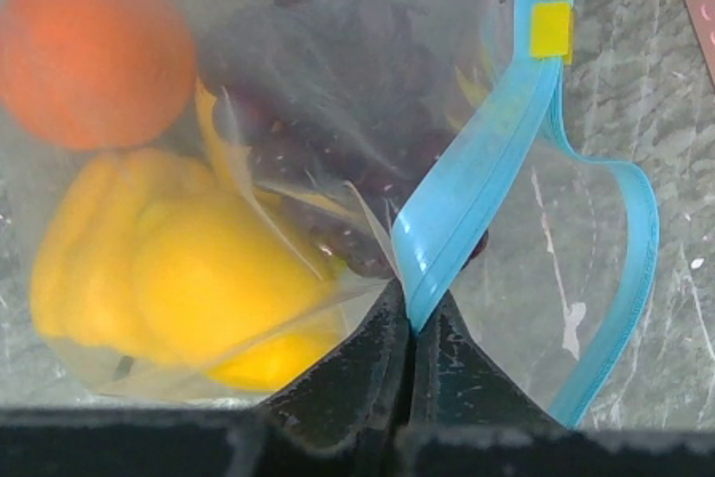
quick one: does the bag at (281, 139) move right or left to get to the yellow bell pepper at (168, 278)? left
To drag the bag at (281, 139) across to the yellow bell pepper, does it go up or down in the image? down
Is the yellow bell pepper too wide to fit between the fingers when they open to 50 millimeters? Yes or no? yes
